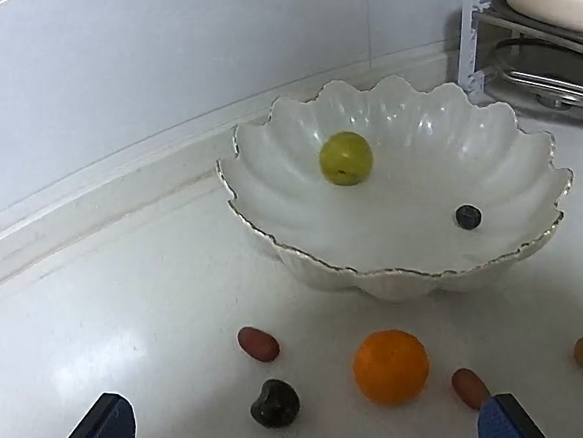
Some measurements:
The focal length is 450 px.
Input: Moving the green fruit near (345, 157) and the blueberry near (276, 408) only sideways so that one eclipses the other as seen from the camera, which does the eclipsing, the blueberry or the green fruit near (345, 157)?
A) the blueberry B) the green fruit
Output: A
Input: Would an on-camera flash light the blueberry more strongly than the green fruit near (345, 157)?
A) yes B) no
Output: A
